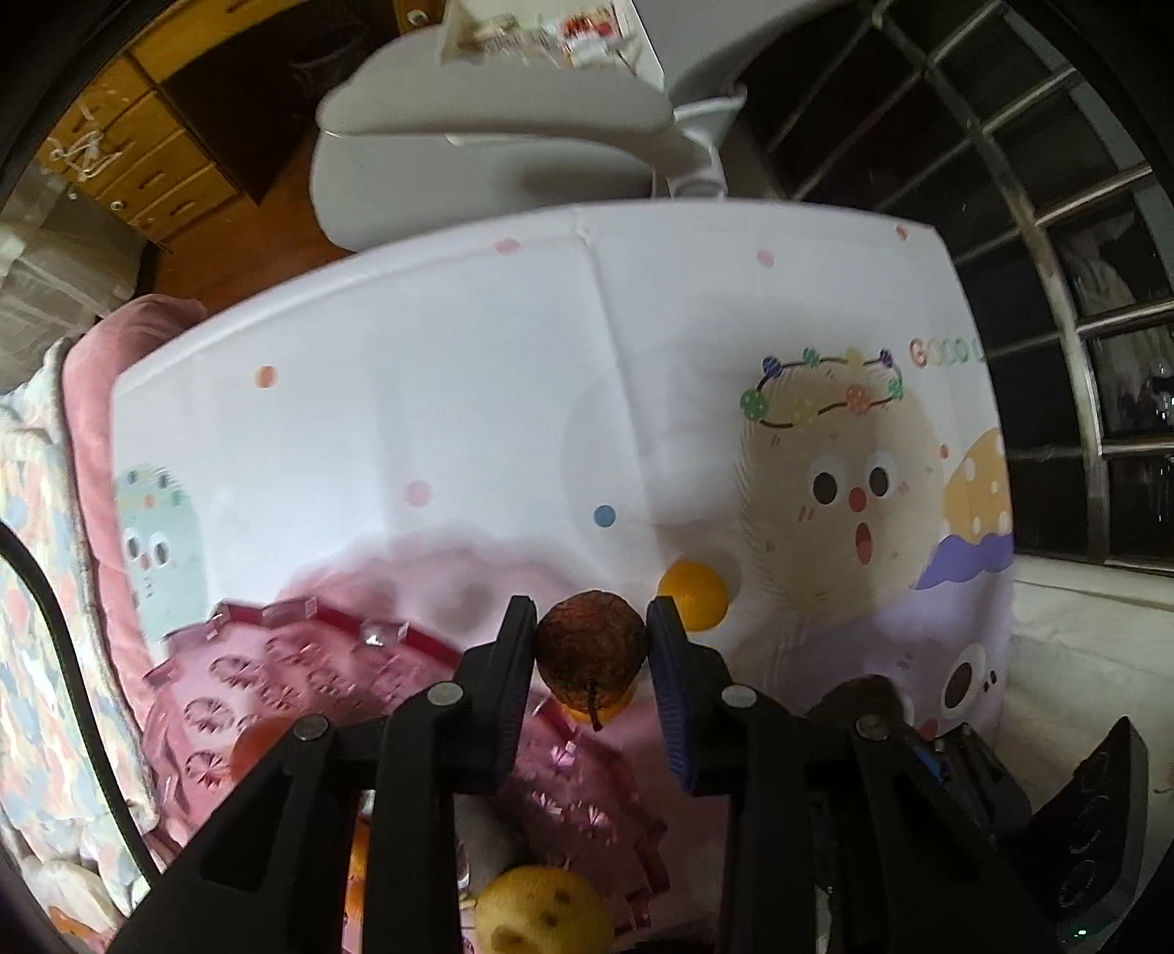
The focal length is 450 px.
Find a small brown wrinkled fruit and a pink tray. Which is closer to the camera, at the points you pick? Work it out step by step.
Small brown wrinkled fruit: pixel (591, 641), depth ≈ 11.1 cm
Pink tray: pixel (241, 690), depth ≈ 16.0 cm
Depths: 11.1 < 16.0
Closer: small brown wrinkled fruit
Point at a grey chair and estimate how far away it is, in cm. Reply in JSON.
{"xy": [498, 146], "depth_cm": 39.0}
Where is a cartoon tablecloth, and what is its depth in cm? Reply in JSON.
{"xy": [477, 381], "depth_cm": 21.1}
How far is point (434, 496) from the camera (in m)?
0.209
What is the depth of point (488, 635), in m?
0.213
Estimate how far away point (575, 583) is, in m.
0.217
